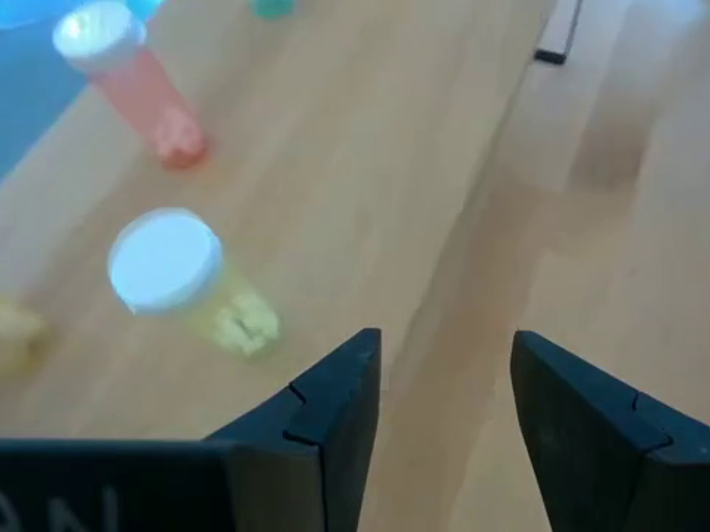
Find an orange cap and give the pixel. No orange cap in this image.
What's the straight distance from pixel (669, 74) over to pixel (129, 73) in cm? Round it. 41 centimeters.
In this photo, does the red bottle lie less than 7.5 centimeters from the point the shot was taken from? Nope.
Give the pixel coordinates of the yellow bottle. (181, 281)
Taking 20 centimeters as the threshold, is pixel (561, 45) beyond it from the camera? Yep.
